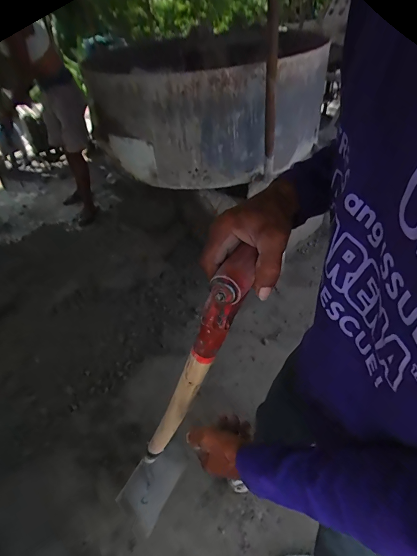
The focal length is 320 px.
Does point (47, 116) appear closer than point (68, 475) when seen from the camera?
No

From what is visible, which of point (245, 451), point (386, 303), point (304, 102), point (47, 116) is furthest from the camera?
point (47, 116)

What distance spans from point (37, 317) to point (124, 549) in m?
0.952

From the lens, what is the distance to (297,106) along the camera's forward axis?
157.8 cm

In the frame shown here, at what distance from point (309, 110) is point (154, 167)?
0.845 m

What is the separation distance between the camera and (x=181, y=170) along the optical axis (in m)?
1.642

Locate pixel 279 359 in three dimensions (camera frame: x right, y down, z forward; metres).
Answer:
(0.335, 0.381, 1.524)

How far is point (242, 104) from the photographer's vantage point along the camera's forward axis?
147.3 centimetres

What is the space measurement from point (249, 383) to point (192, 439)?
100.7 cm

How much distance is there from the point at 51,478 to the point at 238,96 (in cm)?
169.9

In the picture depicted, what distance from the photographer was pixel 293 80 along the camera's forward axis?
1498 millimetres

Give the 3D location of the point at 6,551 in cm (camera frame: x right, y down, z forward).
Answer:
(-60.8, 82.3, 97.5)

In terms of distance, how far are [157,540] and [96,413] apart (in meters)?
0.512

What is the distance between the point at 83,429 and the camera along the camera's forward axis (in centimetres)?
128.7

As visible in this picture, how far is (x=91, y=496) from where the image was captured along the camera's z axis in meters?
1.138

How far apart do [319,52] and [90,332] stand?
1720 mm

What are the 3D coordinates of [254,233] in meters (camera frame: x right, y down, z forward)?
(0.046, -0.045, 0.323)

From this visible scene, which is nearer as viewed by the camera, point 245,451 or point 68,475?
point 245,451

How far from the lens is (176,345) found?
1.633 metres

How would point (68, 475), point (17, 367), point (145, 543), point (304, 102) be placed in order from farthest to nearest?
1. point (304, 102)
2. point (17, 367)
3. point (68, 475)
4. point (145, 543)

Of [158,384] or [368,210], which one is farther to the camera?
[158,384]

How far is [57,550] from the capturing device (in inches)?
40.00

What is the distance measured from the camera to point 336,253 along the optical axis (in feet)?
0.922
